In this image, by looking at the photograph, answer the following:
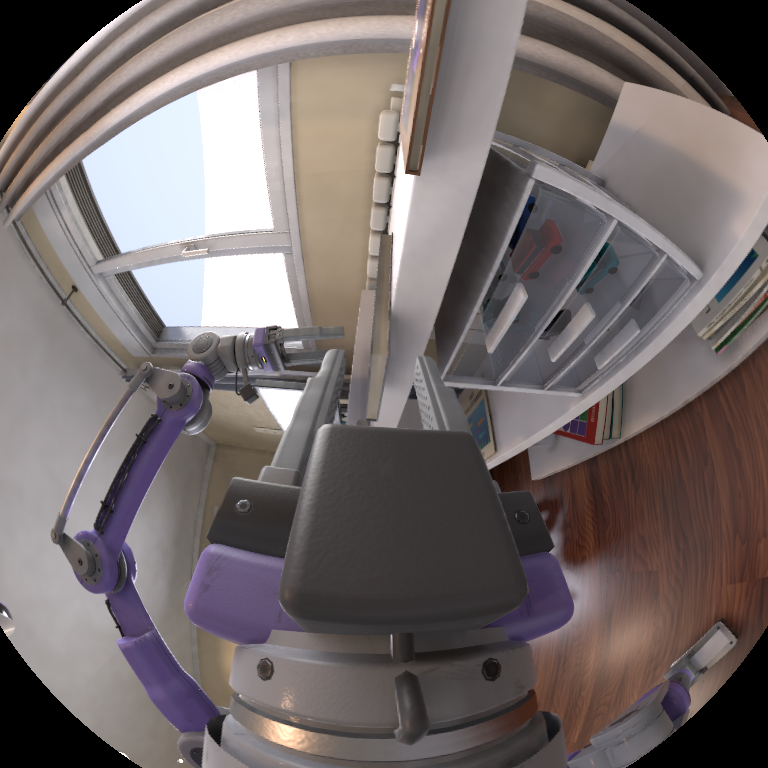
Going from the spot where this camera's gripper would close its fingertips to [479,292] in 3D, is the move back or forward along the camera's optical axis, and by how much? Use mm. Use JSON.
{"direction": "forward", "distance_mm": 49}

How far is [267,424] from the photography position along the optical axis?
7.003 feet

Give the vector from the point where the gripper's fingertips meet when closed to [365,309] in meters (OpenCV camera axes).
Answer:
(-0.048, -0.189, 0.551)

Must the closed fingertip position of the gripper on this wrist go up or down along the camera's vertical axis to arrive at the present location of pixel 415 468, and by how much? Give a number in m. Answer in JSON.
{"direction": "down", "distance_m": 0.025}

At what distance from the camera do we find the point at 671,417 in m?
0.39

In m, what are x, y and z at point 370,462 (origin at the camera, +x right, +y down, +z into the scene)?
(-0.002, 0.013, 0.042)

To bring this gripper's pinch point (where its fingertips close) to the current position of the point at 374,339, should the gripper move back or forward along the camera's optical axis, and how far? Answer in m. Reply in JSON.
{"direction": "forward", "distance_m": 0.046}

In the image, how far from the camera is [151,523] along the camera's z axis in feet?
5.20

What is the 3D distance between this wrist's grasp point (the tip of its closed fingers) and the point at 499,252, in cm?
12.5

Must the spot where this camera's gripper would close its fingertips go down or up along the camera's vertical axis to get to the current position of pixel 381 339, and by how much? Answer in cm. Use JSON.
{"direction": "up", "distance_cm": 2.3}

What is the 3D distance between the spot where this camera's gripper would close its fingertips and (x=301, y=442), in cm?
9.0

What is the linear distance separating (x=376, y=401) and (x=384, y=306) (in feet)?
0.31

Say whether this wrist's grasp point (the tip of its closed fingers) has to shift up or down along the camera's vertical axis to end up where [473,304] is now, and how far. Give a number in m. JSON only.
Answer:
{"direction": "up", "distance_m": 0.060}

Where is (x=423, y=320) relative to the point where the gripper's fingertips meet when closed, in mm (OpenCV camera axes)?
(37, -44, 65)

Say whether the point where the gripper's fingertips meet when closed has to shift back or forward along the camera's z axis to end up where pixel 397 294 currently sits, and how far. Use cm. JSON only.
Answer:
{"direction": "forward", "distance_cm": 4.1}

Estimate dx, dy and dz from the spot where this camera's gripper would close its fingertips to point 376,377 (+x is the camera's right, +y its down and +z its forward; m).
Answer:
(-0.004, 0.006, 0.067)

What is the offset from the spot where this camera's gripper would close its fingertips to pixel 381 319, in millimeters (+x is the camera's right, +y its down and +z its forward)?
(0, -42, 57)

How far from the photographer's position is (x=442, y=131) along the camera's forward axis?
9.9 cm

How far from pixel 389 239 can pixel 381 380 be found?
0.18 m
